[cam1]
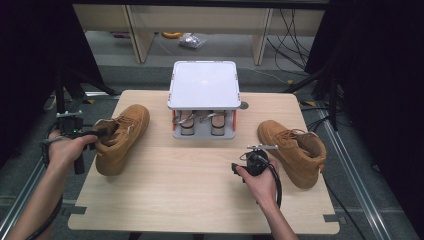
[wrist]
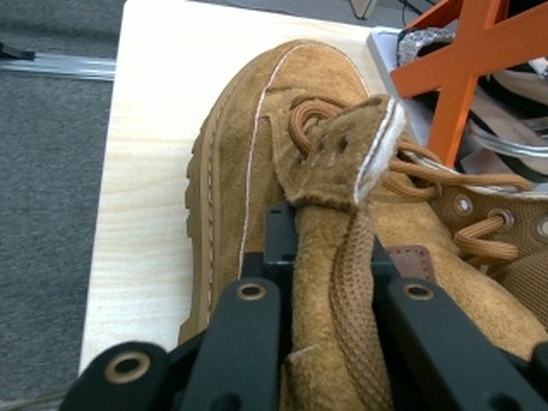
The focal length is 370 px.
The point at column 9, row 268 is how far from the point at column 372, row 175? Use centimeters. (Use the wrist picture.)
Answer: around 95.2cm
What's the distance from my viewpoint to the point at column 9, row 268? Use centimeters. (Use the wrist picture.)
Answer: around 81.3cm
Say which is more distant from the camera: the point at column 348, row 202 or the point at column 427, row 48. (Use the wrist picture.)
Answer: the point at column 427, row 48
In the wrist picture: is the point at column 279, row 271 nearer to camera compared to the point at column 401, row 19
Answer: yes
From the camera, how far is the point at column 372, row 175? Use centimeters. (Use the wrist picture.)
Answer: around 8.6cm
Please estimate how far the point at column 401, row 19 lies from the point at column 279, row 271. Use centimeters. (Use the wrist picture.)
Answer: around 195.5cm
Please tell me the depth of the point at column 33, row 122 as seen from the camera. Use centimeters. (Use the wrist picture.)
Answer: around 101.7cm
